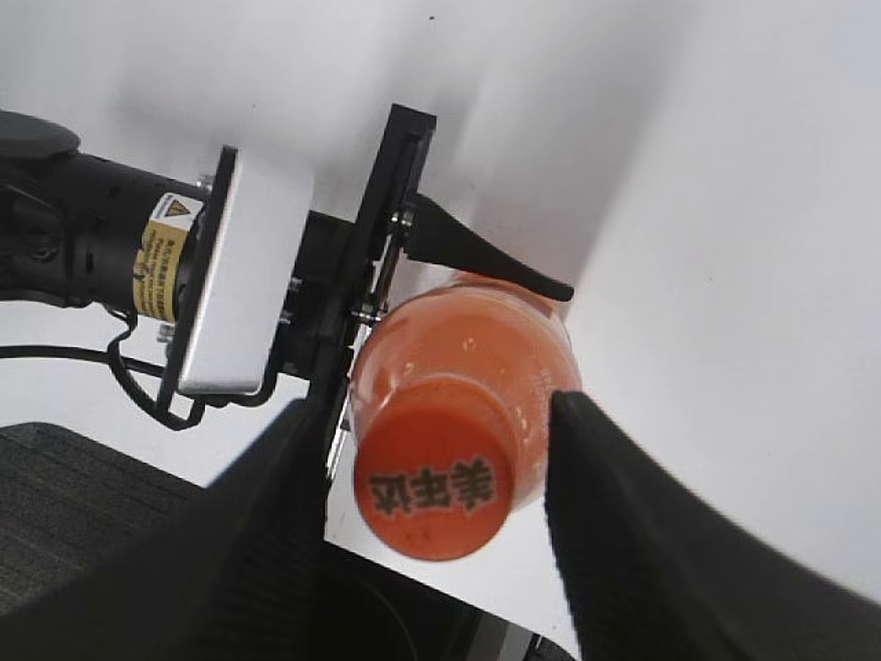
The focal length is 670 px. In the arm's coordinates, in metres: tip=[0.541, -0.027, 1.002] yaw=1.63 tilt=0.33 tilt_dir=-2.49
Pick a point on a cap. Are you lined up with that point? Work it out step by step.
Cap: at (434, 485)
Spot straight below the gripper: (437, 446)
Offset right in the picture ≈ 0.001 m
Offset up in the picture ≈ -0.005 m
Picture right, in the arm's axes = (cos(yaw), sin(yaw)) = (cos(1.63), sin(1.63)) = (-0.059, 0.998)
Picture up, in the arm's axes = (-sin(yaw), cos(yaw)) = (-0.998, -0.059)
Move = offset right · picture right + offset up · picture up = 0.001 · (-0.059, 0.998) + (-0.005) · (-0.998, -0.059) = (0.005, 0.001) m
Goal = tip + move = (0.541, -0.027) + (0.005, 0.001) = (0.546, -0.026) m
Distance to move = √(0.005² + 0.001²) = 0.005 m
Lined up (within 0.02 m)? 0.005 < 0.02, so yes
